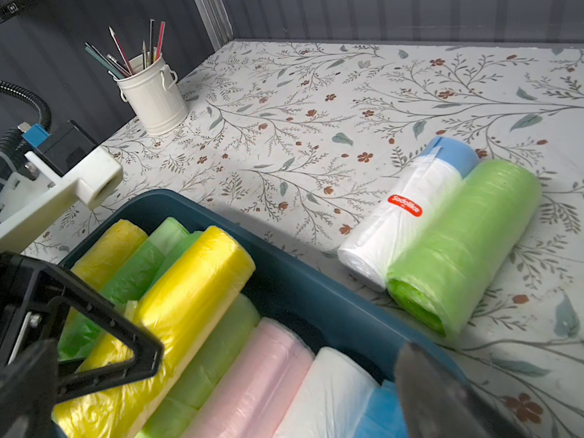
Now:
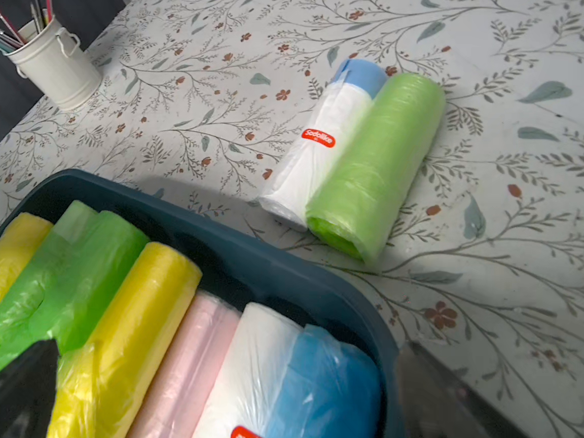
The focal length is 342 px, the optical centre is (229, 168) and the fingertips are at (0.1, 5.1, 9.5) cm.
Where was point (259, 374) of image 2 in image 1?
[334, 416]
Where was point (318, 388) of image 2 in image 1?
out of view
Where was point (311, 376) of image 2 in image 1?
[390, 429]
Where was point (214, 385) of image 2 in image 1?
[285, 416]
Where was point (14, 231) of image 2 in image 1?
[114, 235]
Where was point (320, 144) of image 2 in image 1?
[406, 211]
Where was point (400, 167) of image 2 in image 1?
[491, 249]
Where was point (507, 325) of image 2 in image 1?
out of view
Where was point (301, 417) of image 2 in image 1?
out of view
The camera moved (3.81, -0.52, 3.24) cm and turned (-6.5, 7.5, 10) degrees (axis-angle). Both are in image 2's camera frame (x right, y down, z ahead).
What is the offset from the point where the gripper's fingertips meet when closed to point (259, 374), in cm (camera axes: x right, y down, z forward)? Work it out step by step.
In image 1: (334, 416)
Lens distortion: small
Without the rotation = (334, 416) rotated by (6.5, -7.5, -10) degrees = (315, 338)
Disparity in x = 315 − 259 = 56 px
Pixels from centre = 315 − 229 = 86 px
Depth = (focal length × move right − pixels from centre × move ahead) ÷ disparity = (342 × 3.81 − 86 × 3.24) ÷ 56 = (1303.02 − 278.64) ÷ 56 = 1024.38 ÷ 56 = 18.3 cm
Right of the camera ≈ 1.6 cm
Down from the camera ≈ 10.4 cm
Offset = (right, down, depth) − fingertips = (1.6, 10.4, 18.3) − (0.1, 5.1, 9.5) = (1.5, 5.3, 8.8) cm
If I closed now, would that point be between the fingertips? no
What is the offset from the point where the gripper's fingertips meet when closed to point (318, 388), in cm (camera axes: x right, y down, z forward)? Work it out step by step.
In image 1: out of view, so can't triangulate
Estimated depth ≈ 16.7 cm
Right of the camera ≈ 4.3 cm
Down from the camera ≈ 10.0 cm
Offset = (right, down, depth) − fingertips = (4.3, 10.0, 16.7) − (0.1, 5.1, 9.5) = (4.2, 4.9, 7.2) cm
If I closed now, would that point be between the fingertips? no
